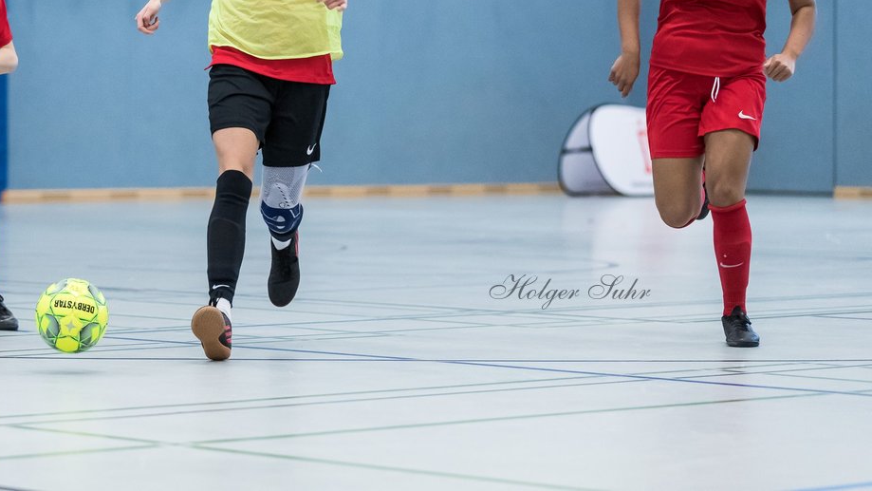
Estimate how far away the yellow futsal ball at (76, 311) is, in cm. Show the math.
Endpoints: (71, 277), (71, 353)
Physical span ≈ 21.8 cm
Apparent span = 353 - 277 = 76 px
Focal length ≈ 3630 px
Depth = focal length · physical span / apparent span = 3630 · 21.8 / 76 = 1041.2 cm
